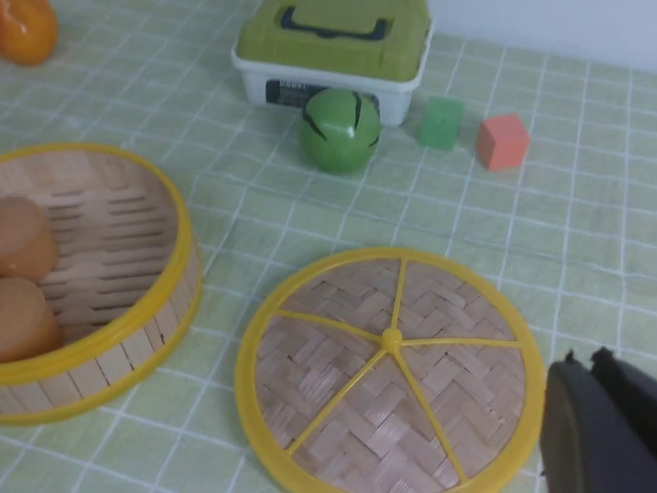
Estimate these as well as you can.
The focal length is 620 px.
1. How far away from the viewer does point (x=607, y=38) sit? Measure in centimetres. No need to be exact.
65 centimetres.
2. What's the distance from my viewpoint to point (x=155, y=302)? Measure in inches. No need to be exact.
15 inches.
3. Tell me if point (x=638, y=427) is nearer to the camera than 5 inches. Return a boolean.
True
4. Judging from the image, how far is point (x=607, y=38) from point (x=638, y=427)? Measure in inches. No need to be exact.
26 inches.
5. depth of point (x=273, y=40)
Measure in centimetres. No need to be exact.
56 centimetres.
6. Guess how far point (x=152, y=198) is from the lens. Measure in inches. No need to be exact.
19 inches.
